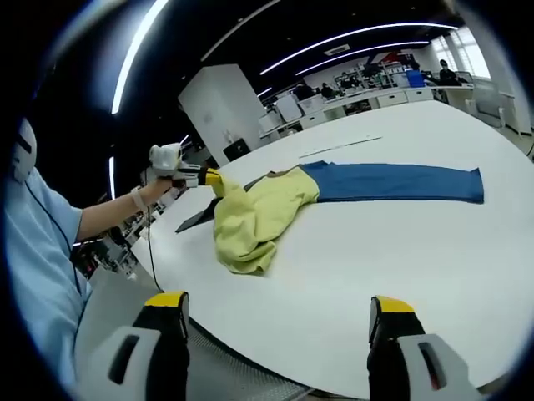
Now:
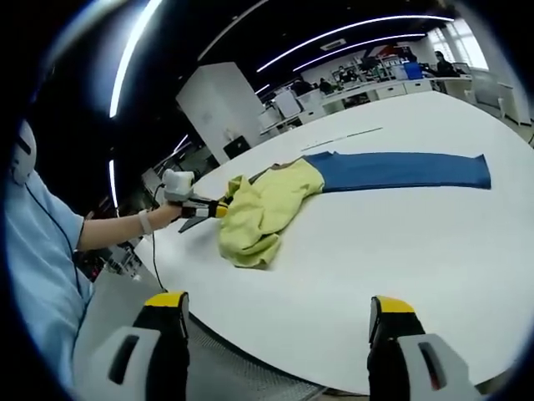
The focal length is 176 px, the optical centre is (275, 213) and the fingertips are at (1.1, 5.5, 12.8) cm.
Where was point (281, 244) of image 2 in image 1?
[277, 251]
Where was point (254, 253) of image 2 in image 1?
[251, 260]
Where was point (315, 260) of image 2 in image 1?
[309, 268]
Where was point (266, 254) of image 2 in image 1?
[262, 261]
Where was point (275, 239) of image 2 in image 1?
[271, 247]
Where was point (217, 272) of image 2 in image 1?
[214, 276]
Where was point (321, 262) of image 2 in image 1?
[314, 271]
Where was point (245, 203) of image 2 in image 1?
[242, 210]
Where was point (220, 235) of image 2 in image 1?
[217, 241]
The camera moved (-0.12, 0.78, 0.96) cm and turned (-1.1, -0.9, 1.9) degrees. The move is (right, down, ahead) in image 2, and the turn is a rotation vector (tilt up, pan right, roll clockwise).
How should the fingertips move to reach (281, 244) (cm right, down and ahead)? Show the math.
In image 1: (277, 251)
Lens distortion: small
Corrected for the turn = (277, 251) rotated by (1.1, 0.9, -1.9) degrees = (281, 247)
Parallax in y = 247 - 244 = 3 px, too small to triangulate
Estimated depth ≈ 25.6 cm
Right of the camera = (x - centre x) · depth / focal length = (281 - 275) · 25.6 / 176 = 0.9 cm
Down from the camera = (y - centre y) · depth / focal length = (244 - 213) · 25.6 / 176 = 4.5 cm
From the fingertips = (right, down, depth) - fingertips = (0.9, 4.5, 25.6) - (1.1, 5.5, 12.8) = (-0.2, -1.0, 12.8) cm
Between the fingers? no
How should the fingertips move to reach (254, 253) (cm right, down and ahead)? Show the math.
In image 1: (251, 260)
Lens distortion: small
Corrected for the turn = (251, 260) rotated by (1.1, 0.9, -1.9) degrees = (255, 257)
Parallax in y = 257 - 253 = 4 px, too small to triangulate
Estimated depth ≈ 25.2 cm
Right of the camera = (x - centre x) · depth / focal length = (254 - 275) · 25.2 / 176 = -3.0 cm
Down from the camera = (y - centre y) · depth / focal length = (253 - 213) · 25.2 / 176 = 5.7 cm
From the fingertips = (right, down, depth) - fingertips = (-3.0, 5.7, 25.2) - (1.1, 5.5, 12.8) = (-4.1, 0.2, 12.4) cm
Between the fingers? no
